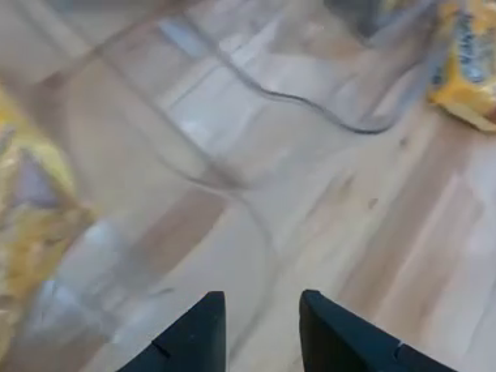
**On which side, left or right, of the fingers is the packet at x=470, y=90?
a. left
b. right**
b

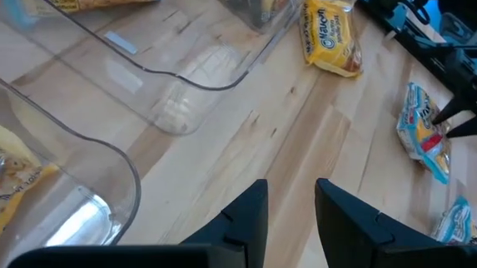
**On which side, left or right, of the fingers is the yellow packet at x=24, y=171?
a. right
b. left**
b

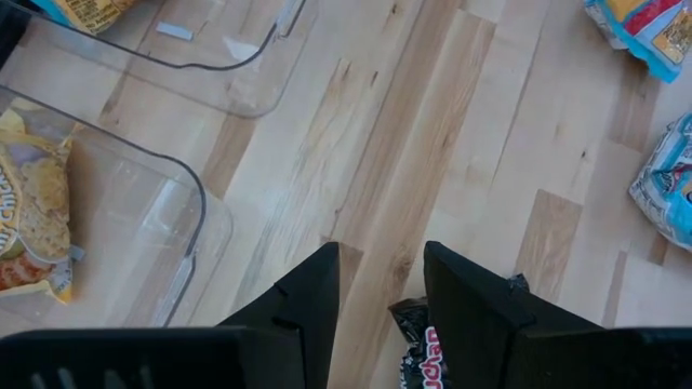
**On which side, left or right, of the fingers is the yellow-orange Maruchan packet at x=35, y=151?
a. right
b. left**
b

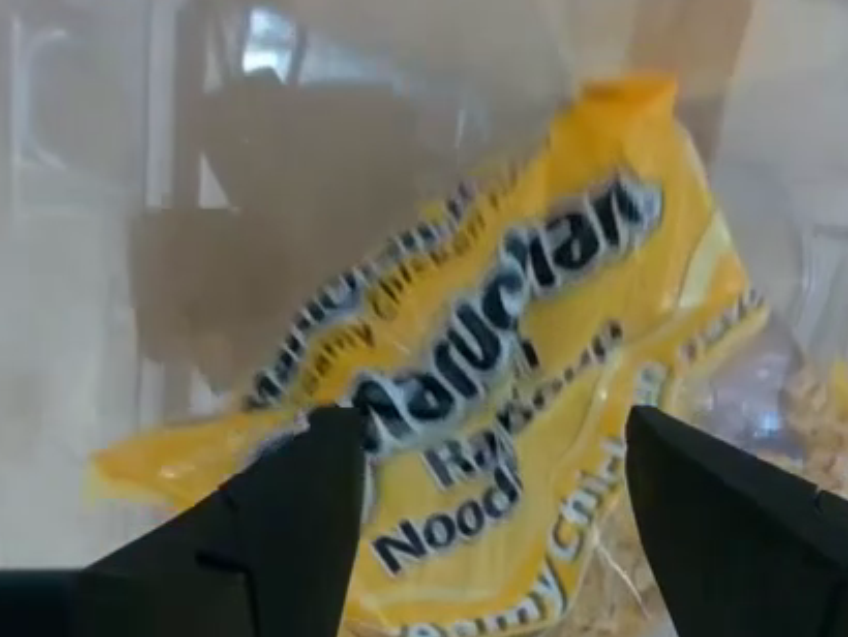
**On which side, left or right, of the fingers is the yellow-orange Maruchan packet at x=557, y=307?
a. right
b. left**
a

